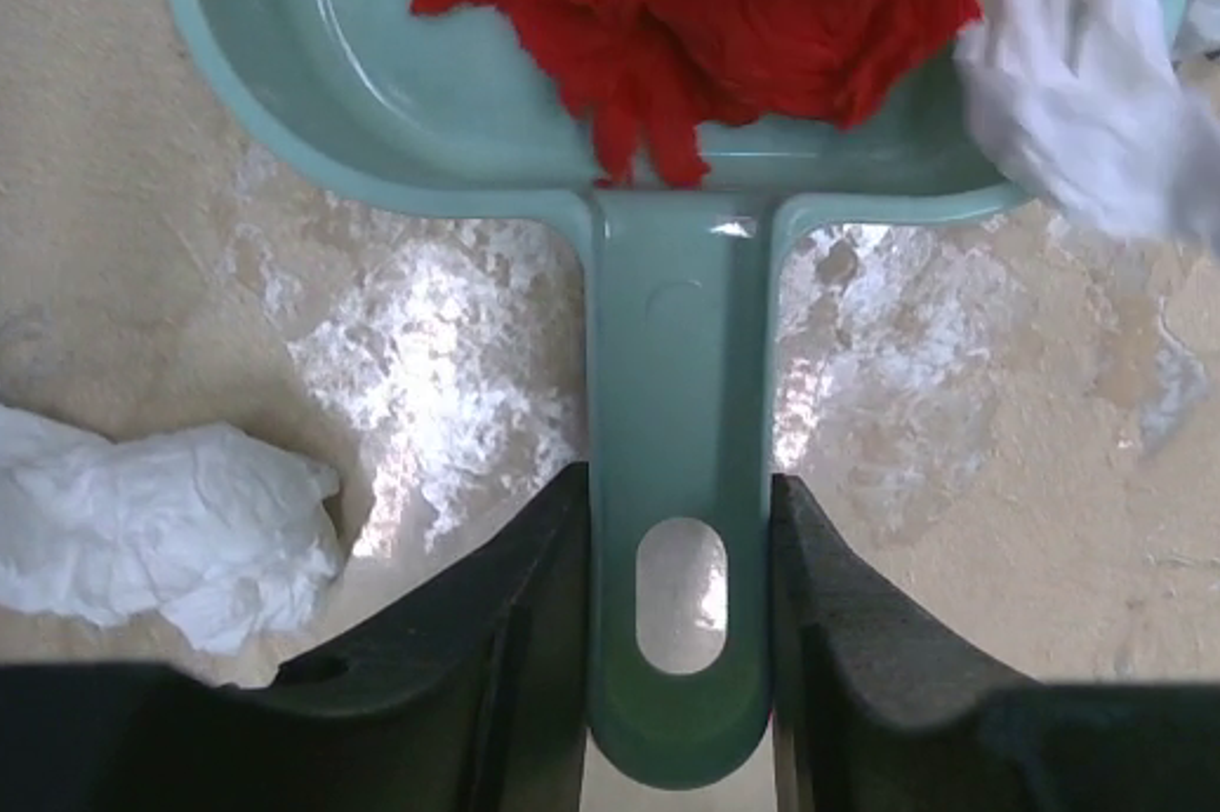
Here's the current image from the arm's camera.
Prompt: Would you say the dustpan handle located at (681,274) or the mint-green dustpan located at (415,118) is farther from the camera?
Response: mint-green dustpan

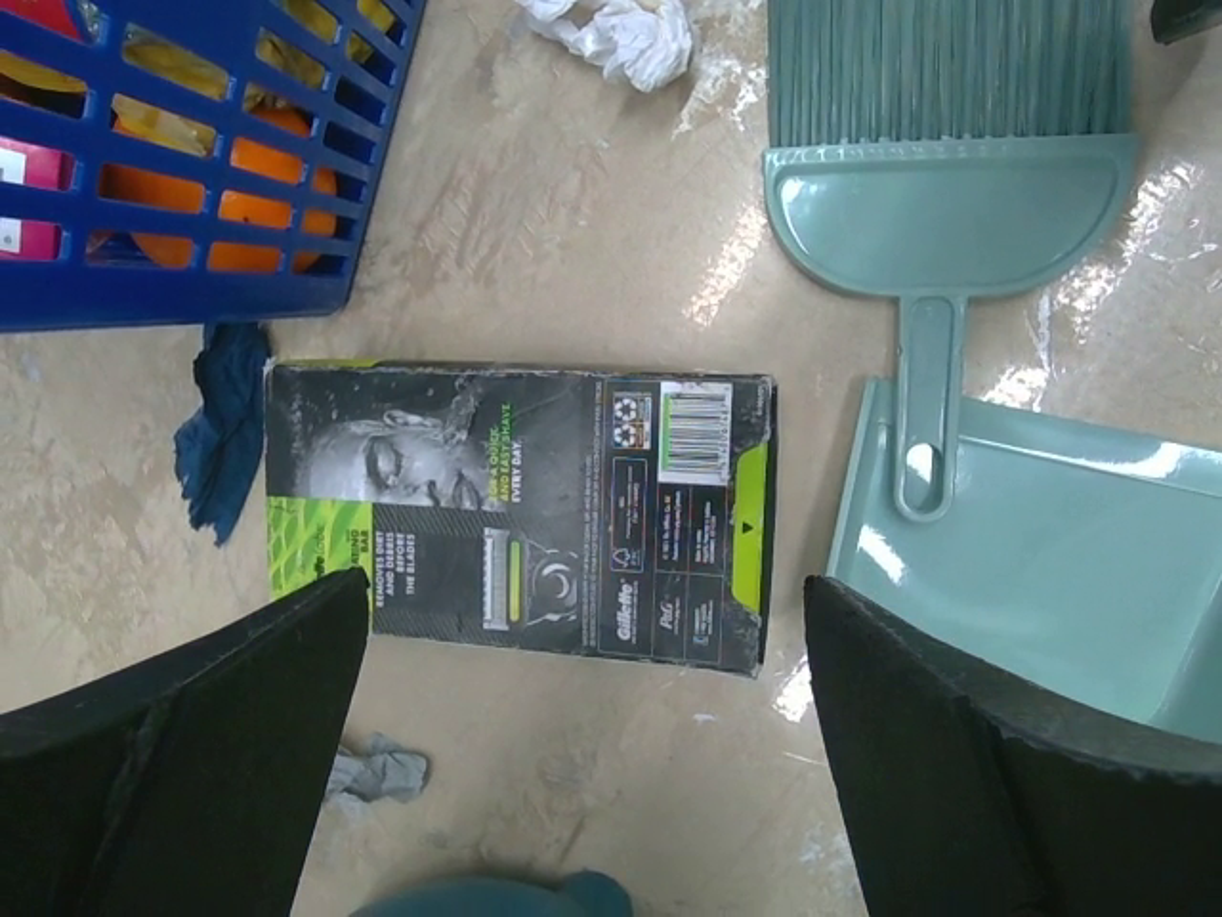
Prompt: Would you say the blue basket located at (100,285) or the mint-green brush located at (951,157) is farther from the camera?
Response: mint-green brush

